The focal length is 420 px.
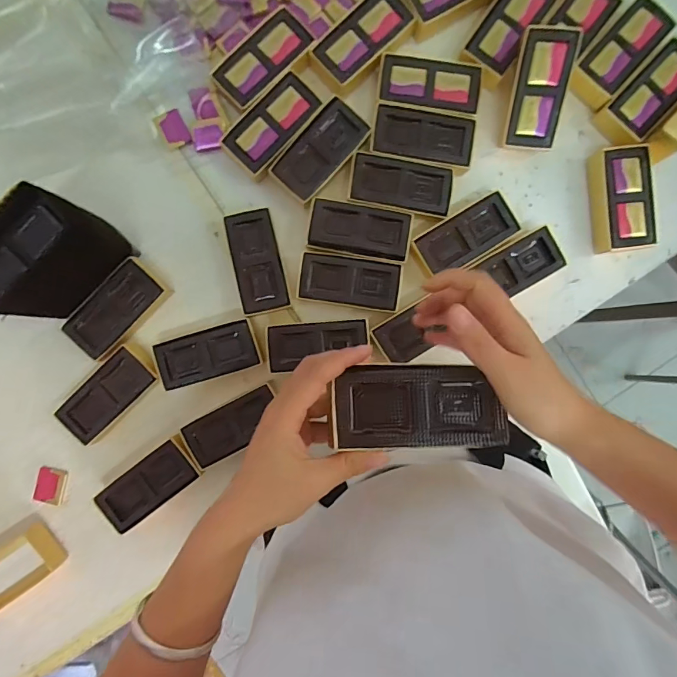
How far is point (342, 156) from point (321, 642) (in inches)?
17.33

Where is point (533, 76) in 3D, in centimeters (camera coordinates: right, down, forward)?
(20.9, -28.1, 45.3)

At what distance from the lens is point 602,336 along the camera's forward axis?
1.26 m

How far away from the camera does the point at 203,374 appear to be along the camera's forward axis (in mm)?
485

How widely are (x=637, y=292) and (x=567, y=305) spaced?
1.08m

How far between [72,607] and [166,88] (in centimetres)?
61.5

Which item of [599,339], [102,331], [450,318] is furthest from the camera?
[599,339]

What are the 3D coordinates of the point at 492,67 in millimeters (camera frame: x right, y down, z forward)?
(174, -306, 476)

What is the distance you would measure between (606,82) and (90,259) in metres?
0.60

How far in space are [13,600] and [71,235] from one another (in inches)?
17.17

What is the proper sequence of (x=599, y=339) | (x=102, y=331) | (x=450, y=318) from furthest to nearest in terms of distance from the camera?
(x=599, y=339), (x=102, y=331), (x=450, y=318)

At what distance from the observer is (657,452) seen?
0.800 feet

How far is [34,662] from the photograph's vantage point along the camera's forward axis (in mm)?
509

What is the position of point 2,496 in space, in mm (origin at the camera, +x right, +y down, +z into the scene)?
(-405, 190, 510)

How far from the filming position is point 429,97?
18.65 inches

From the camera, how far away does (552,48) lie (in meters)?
0.44

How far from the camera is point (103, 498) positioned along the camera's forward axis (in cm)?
48.0

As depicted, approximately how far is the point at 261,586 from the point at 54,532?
35.4 centimetres

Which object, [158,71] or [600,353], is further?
[600,353]

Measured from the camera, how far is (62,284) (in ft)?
1.41

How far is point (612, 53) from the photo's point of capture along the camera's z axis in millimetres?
475

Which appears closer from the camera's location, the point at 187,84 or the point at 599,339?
the point at 187,84

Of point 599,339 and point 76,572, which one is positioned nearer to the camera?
point 76,572
